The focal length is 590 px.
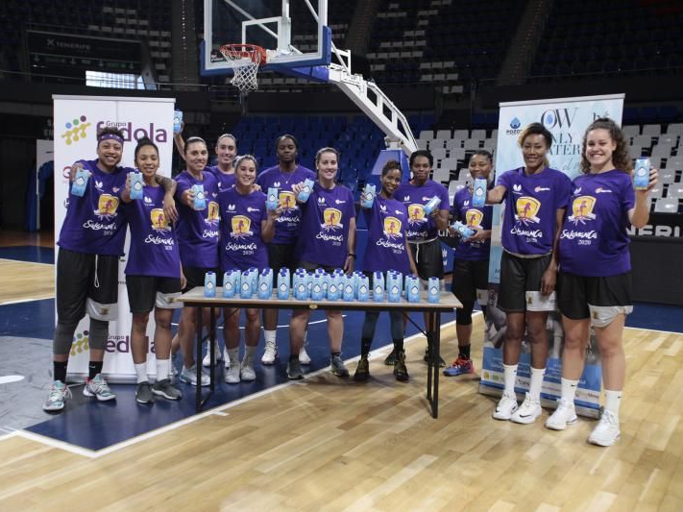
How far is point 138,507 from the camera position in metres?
2.71

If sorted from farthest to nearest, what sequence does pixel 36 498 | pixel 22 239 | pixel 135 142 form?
pixel 22 239
pixel 135 142
pixel 36 498

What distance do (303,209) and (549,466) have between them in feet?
8.56

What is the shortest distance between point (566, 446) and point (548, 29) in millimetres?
15090

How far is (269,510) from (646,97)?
1365 cm

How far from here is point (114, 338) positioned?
4.60 meters

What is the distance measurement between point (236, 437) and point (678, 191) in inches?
399

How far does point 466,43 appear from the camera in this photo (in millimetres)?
16956

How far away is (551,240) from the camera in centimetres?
380

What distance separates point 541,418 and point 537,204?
149cm

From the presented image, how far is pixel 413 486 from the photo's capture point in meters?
2.97

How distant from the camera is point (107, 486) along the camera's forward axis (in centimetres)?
289

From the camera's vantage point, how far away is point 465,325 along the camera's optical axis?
196 inches

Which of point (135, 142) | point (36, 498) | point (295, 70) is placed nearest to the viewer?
point (36, 498)

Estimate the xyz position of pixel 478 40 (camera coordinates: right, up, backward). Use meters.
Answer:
(3.94, 6.16, -16.85)

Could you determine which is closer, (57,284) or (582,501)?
(582,501)

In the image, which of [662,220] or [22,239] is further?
[22,239]

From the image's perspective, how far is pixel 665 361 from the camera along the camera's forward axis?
5.50m

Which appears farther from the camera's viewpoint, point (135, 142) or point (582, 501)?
point (135, 142)

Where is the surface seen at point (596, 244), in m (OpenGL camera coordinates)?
(1.51, 0.07, -3.48)

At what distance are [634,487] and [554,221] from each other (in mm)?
1607

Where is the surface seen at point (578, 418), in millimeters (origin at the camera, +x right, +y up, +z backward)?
(1654, -1131, -4099)

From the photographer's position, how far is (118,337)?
4604mm
